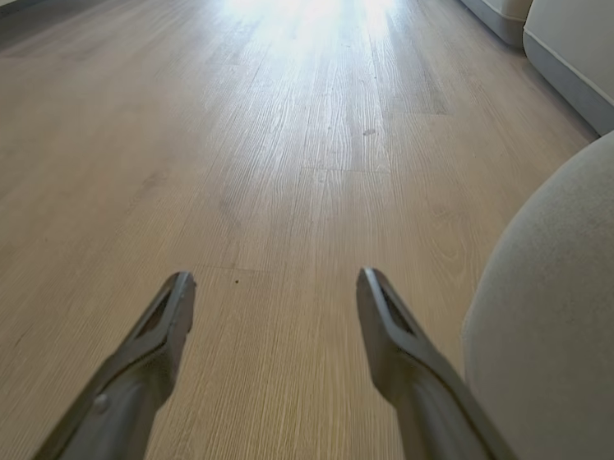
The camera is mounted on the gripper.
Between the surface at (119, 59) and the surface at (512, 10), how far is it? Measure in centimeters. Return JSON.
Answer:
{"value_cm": 131.2}
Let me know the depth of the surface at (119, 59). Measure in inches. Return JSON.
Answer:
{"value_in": 51.4}
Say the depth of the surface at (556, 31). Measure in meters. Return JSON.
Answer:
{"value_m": 1.075}
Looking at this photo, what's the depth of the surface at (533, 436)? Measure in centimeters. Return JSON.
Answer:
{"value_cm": 26.4}
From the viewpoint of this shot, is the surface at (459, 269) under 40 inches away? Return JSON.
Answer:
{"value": true}
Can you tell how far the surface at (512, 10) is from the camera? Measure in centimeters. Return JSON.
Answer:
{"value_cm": 134.0}
